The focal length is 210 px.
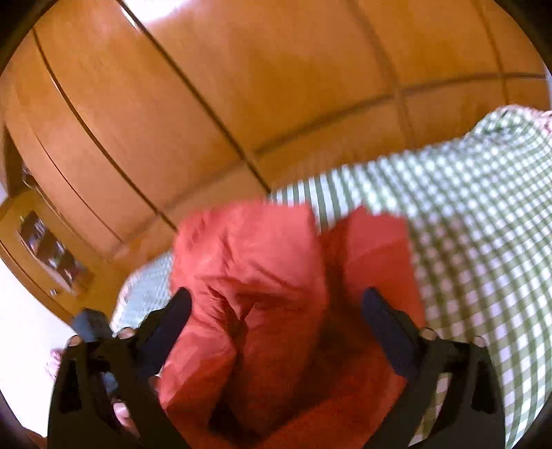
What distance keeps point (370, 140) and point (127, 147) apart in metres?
0.685

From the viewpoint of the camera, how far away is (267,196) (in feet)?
1.981

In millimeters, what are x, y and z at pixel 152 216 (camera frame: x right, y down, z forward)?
(-440, -59, 692)

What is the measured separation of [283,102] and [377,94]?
0.218 metres

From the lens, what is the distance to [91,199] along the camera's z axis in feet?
2.179

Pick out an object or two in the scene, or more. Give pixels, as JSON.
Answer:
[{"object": "checked bedcover", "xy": [483, 225]}]

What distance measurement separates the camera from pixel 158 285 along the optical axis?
0.571 metres

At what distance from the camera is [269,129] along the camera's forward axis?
0.457m

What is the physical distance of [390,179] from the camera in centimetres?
37.4

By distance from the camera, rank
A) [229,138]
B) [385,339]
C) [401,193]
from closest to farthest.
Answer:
[385,339] < [401,193] < [229,138]

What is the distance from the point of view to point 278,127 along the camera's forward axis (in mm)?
453

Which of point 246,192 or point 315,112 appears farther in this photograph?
point 246,192

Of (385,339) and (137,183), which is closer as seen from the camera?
(385,339)

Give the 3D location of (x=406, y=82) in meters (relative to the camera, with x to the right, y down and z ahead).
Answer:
(0.311, -0.345, 0.325)

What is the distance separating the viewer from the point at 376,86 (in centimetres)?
35.1

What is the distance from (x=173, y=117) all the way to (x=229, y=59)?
0.205m

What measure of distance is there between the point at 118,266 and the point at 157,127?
3.074ft

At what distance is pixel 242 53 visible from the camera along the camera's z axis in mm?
332
